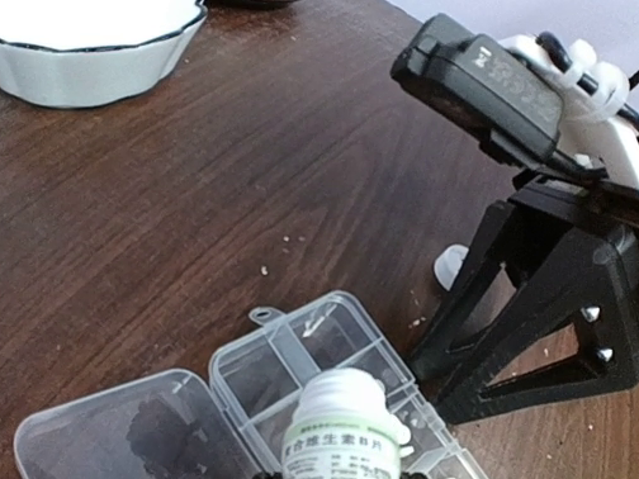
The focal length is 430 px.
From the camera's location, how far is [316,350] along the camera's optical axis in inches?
6.51

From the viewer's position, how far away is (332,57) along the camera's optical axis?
329 millimetres

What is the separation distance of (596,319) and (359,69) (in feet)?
0.91

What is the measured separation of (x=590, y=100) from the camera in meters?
0.11

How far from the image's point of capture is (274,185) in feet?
0.71

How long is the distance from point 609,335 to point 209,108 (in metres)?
0.23

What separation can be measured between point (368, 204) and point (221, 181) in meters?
0.08

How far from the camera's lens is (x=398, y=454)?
0.289 ft

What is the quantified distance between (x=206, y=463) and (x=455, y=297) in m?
0.11

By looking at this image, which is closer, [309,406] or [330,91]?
[309,406]

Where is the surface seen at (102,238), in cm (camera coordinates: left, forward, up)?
(9.0, 16.1, 0.2)

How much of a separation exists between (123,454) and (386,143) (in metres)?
0.23

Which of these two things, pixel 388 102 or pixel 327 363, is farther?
pixel 388 102

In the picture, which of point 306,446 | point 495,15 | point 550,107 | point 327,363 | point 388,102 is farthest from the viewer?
point 495,15

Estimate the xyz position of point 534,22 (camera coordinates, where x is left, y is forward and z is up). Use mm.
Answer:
(-280, 470, 295)

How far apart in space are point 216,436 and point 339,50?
0.32 meters

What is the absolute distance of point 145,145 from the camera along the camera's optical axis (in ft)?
0.66

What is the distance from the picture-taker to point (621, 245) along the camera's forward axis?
0.346 ft

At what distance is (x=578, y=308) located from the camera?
0.12 m

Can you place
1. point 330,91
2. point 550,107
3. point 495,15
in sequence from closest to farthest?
point 550,107 → point 330,91 → point 495,15

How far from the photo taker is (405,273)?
0.21 m

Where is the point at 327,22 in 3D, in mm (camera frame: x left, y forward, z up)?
(-6, 376, 209)

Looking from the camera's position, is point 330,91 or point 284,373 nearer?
point 284,373
